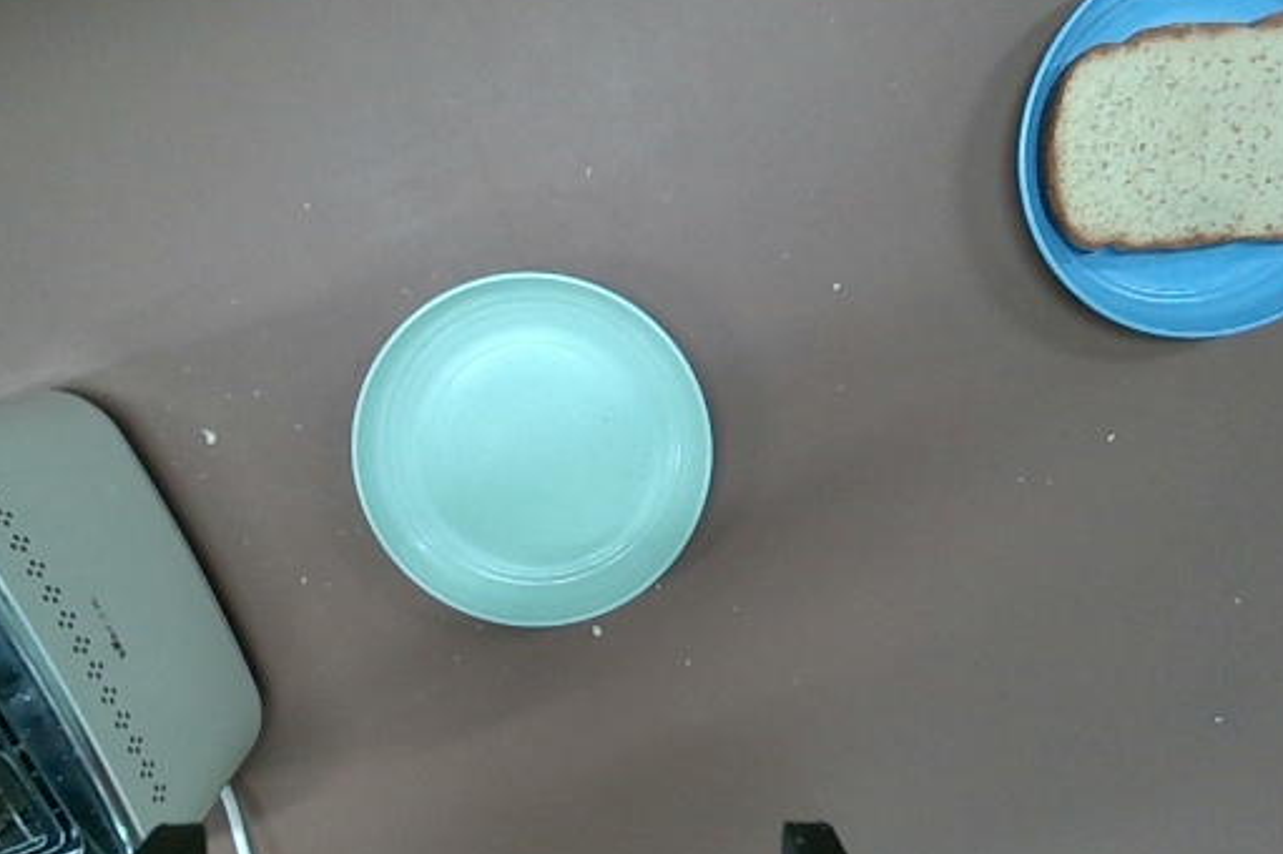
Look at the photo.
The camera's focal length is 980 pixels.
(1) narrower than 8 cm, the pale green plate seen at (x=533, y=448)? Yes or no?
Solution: no
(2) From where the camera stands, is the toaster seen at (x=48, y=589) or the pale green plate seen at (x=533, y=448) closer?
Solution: the toaster
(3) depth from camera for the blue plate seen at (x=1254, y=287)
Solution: about 51.0 cm
